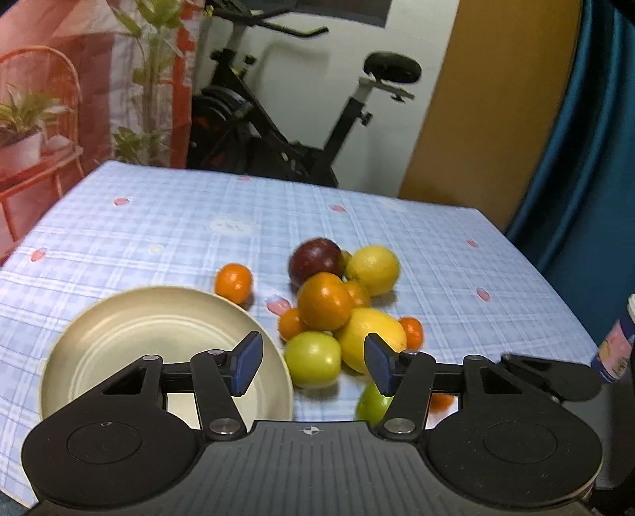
Measured in 3D, the distance from the yellow-green apple located at 312,359 to the blue checked tablecloth located at 159,222 is 281 mm.
Measured from the camera, the blue checked tablecloth located at 159,222 is 355 mm away.
Relative to the camera, the yellow-green apple located at 312,359 sits at a depth of 208 mm.
The z-distance from the camera to point 238,44 is 908 mm.
